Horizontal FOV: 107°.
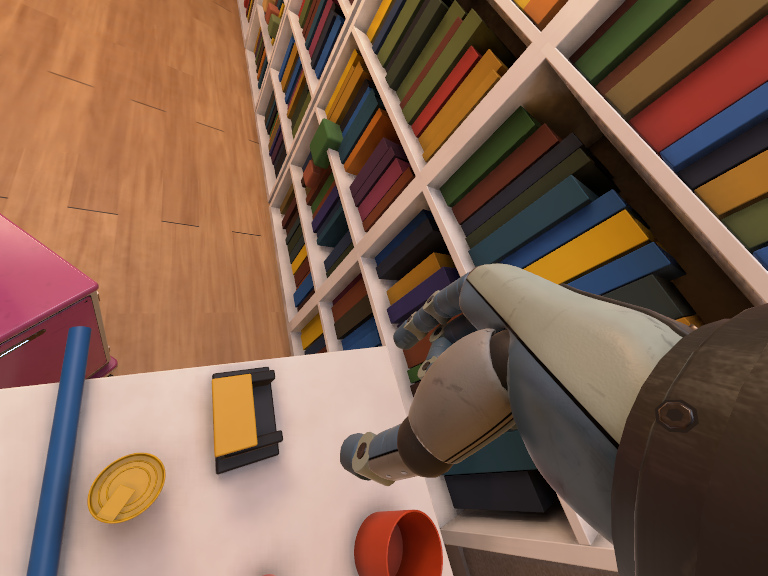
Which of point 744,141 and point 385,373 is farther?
point 385,373

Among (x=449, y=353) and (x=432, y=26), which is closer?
(x=449, y=353)

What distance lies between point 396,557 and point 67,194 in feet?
5.240

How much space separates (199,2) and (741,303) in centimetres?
355.9

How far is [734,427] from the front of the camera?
0.028 metres

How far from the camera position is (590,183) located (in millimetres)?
534

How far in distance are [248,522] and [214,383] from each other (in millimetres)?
182

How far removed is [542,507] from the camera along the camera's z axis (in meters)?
0.511

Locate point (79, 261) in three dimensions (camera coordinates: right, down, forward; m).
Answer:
(-1.083, -0.094, 1.020)

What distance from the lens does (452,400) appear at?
7.4cm

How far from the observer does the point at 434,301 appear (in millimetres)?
144

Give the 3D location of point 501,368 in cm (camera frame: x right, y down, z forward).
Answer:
(2.9, 2.0, 7.0)

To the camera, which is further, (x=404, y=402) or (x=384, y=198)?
(x=384, y=198)

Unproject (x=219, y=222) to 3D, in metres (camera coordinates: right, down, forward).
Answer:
(-0.813, -0.324, 1.416)

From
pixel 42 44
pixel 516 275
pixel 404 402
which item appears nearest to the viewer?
pixel 516 275

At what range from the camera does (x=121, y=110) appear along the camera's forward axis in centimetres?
140.6

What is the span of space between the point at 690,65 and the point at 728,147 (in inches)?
4.81

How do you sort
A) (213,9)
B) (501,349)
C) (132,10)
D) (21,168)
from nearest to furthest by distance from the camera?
(501,349) → (21,168) → (132,10) → (213,9)

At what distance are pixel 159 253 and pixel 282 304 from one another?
0.532 m

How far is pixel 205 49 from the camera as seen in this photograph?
2016 mm

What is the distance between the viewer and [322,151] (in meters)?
1.101

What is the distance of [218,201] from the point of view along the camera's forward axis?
1.472 m

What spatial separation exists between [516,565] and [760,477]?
150.7 cm
